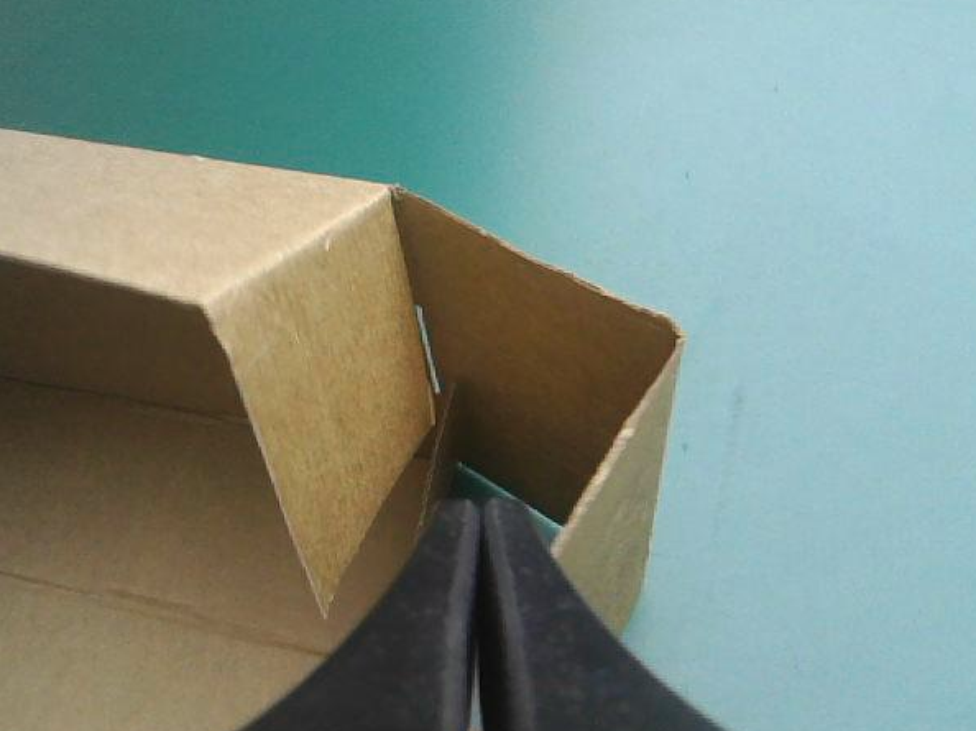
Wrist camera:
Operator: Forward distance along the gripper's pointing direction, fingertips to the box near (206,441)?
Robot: 24.0 centimetres
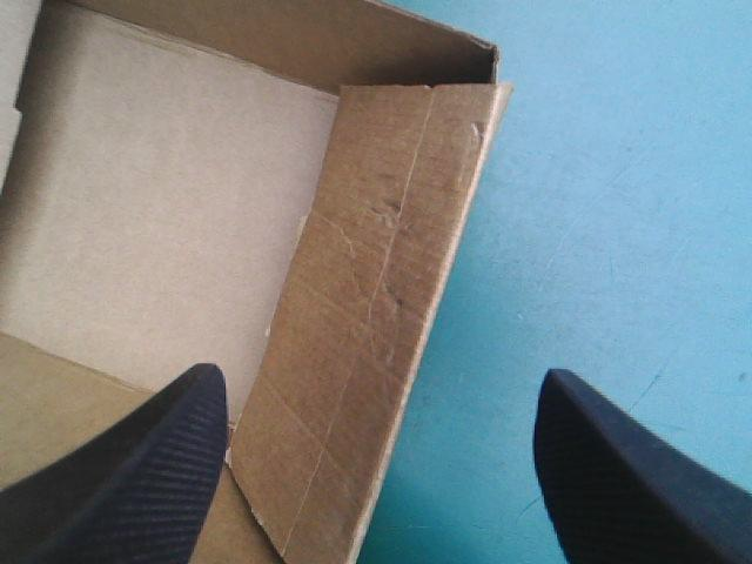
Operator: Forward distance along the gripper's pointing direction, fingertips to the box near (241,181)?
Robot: 17.3 centimetres
